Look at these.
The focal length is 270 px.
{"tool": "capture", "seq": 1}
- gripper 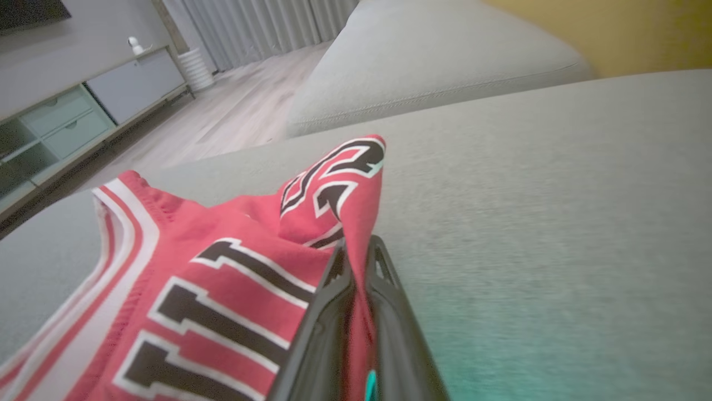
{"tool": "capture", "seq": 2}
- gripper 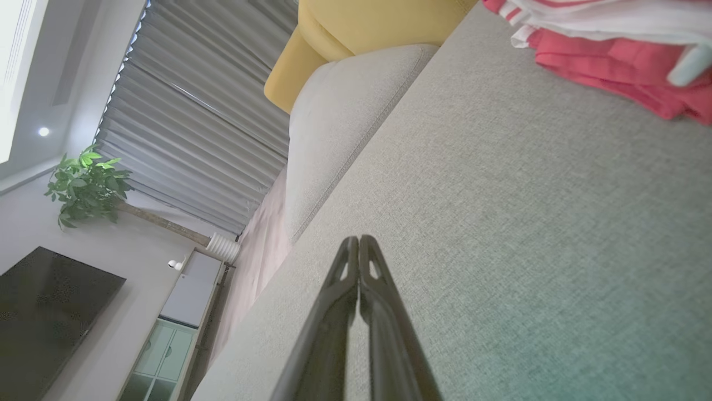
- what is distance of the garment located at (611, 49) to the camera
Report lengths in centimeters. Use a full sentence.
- Seen from the camera, the garment located at (611, 49) lies at a depth of 12 cm.
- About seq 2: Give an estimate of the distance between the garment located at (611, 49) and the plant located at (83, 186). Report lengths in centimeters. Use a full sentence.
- Measured in 3D, the distance from the garment located at (611, 49) to the plant located at (83, 186) is 364 cm.
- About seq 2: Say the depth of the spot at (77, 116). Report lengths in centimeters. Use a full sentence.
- Relative to the camera, the spot at (77, 116) sits at a depth of 299 cm.
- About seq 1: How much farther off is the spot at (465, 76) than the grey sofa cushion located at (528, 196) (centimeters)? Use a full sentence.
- The additional distance from the camera to the spot at (465, 76), beyond the grey sofa cushion located at (528, 196), is 27 cm.
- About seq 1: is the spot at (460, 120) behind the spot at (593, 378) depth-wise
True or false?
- true
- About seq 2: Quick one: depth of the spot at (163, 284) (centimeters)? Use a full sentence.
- The spot at (163, 284) lies at roughly 263 cm from the camera.
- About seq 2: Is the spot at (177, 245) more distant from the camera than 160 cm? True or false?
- true
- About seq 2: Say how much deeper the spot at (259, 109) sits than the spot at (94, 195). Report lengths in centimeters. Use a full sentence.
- With the spot at (94, 195) set to zero depth, the spot at (259, 109) sits at 72 cm.
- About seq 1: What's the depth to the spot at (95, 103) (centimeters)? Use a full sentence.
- The spot at (95, 103) sits 174 cm from the camera.
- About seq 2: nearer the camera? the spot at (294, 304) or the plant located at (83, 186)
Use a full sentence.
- Of the two, the spot at (294, 304) and the plant located at (83, 186), the one nearest the camera is the spot at (294, 304).
